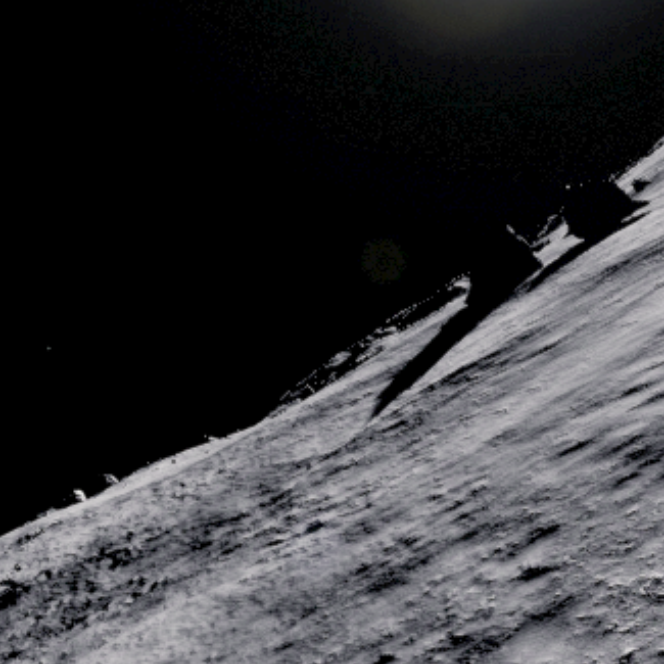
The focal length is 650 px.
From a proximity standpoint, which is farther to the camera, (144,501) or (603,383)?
(144,501)

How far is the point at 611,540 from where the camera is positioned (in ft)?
24.4

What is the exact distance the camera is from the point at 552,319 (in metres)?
27.6

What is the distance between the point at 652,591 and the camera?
599 centimetres

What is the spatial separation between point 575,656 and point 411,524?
8.22m

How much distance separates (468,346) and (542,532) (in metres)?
28.7

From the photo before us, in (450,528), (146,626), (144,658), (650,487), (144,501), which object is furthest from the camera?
(144,501)

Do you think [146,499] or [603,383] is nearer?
[603,383]

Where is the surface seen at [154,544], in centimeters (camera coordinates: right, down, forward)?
(-947, 1155, 3442)

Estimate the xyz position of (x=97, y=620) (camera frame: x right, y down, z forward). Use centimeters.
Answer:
(-976, 1213, 2661)

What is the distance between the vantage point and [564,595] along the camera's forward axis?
6.98 meters

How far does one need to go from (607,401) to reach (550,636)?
292 inches

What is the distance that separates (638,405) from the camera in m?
11.4

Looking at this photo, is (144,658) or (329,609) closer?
(329,609)

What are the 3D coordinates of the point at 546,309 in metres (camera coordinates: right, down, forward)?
(10.36, -0.90, 31.33)

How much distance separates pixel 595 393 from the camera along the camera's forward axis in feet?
46.0

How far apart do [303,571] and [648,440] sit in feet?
30.7

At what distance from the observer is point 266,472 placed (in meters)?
36.9

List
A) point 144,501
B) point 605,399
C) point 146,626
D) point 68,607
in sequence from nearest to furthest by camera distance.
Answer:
point 605,399 → point 146,626 → point 68,607 → point 144,501

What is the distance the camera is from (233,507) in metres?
33.2

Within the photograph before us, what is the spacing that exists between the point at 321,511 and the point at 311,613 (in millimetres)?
8286

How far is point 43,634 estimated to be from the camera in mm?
29232

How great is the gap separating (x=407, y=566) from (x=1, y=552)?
5876 centimetres
